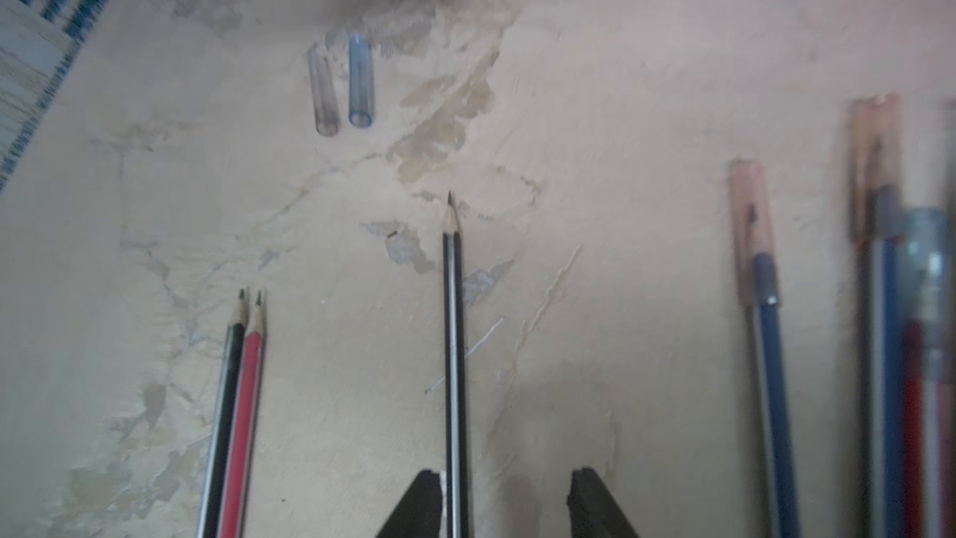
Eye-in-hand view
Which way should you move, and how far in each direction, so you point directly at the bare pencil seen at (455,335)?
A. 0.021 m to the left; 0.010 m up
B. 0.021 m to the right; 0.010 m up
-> A. 0.021 m to the left; 0.010 m up
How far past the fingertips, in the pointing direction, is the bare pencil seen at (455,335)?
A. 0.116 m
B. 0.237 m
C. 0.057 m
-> C. 0.057 m
